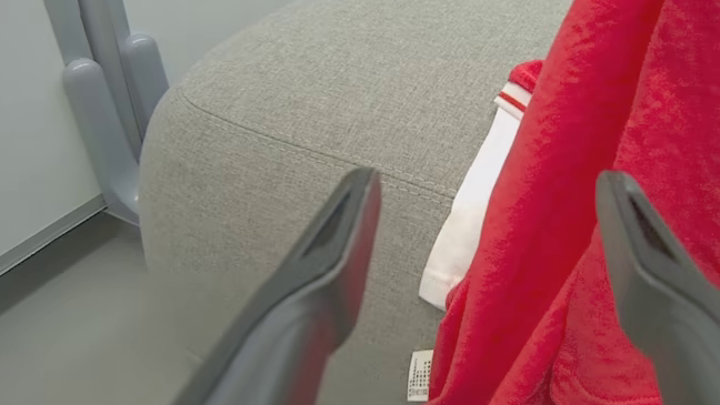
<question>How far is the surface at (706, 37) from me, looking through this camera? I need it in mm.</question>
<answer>About 150 millimetres</answer>
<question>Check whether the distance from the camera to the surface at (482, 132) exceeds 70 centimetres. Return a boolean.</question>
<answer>False</answer>
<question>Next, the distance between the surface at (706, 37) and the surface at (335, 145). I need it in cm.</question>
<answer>About 21.3 centimetres</answer>
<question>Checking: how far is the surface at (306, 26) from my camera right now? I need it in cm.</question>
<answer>About 40.6 centimetres</answer>
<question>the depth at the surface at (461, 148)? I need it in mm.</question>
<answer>About 302 millimetres</answer>
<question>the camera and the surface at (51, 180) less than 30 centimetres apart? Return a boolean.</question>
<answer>False</answer>
